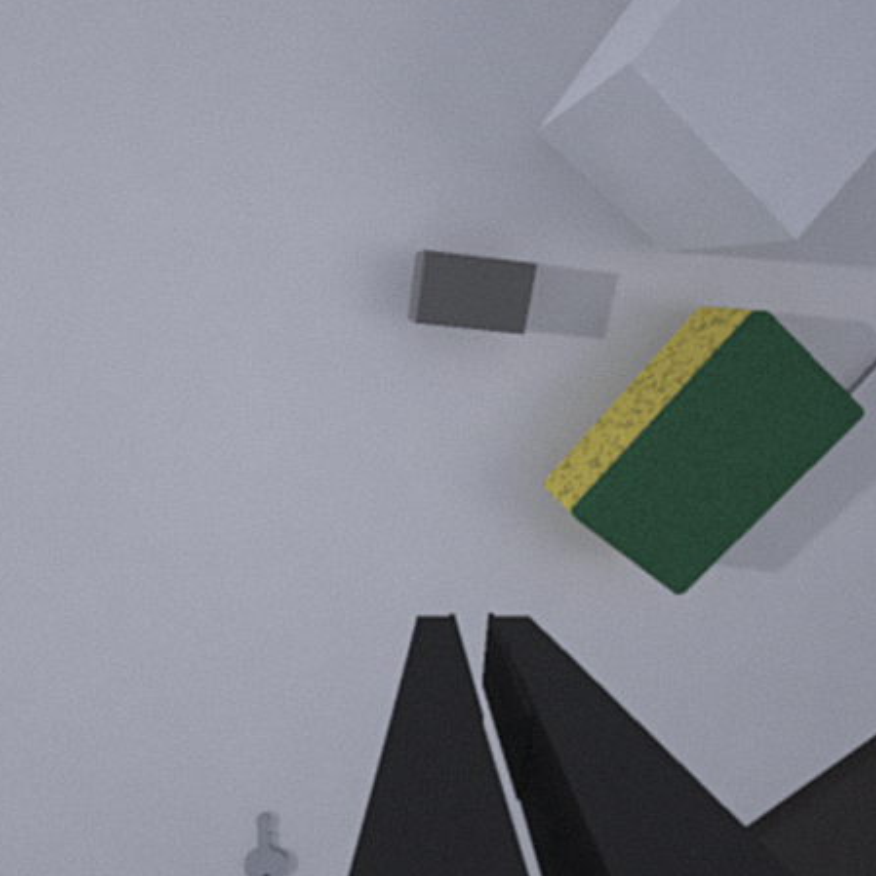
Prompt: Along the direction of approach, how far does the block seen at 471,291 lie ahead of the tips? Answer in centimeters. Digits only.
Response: 10.7

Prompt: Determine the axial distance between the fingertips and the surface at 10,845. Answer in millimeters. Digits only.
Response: 120

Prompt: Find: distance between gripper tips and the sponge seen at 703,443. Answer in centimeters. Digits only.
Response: 14.9

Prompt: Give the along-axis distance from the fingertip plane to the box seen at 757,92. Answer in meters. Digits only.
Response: 0.066

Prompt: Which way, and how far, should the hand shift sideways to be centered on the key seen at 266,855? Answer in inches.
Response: left by 3.1

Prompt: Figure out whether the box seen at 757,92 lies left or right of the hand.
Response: right

